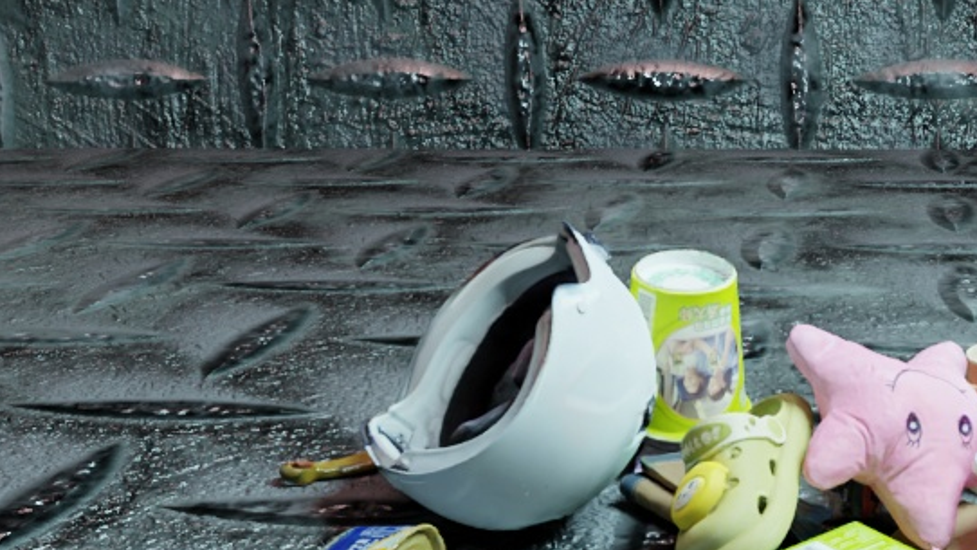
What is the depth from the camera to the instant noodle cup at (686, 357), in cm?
128.6
